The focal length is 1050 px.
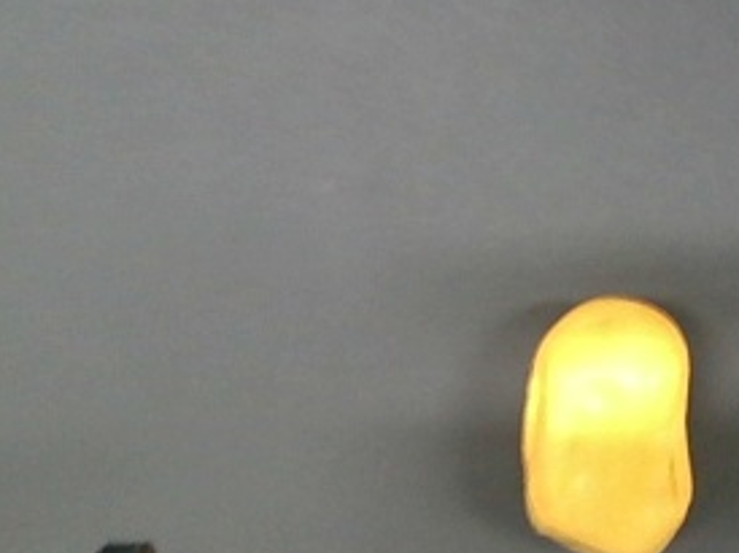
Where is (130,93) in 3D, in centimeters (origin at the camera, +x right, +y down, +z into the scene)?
(-8.5, -6.7, 39.2)

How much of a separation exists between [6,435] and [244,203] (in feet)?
0.42

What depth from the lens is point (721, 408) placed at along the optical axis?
14.98 inches

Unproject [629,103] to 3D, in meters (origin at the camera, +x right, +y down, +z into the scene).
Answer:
(0.094, -0.062, 0.366)

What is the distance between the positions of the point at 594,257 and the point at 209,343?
147mm

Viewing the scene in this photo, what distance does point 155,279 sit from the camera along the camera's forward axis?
0.40 m

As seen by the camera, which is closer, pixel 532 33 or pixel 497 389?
pixel 532 33

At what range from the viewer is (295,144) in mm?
387

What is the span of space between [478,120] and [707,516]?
0.17 meters

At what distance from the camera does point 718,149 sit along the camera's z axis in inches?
14.33

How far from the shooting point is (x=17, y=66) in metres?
0.40

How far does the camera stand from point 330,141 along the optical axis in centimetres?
38.5

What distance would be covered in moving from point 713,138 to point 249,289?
179 mm

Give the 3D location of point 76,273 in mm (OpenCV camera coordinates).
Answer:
(-107, -2, 407)

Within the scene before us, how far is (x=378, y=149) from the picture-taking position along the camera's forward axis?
0.38 metres

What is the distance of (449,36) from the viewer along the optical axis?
0.37 meters

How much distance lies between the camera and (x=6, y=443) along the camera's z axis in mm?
423

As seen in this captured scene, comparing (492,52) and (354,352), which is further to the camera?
(354,352)

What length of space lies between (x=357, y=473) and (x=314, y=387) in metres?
0.04

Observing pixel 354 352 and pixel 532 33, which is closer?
pixel 532 33

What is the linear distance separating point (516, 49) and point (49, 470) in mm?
237
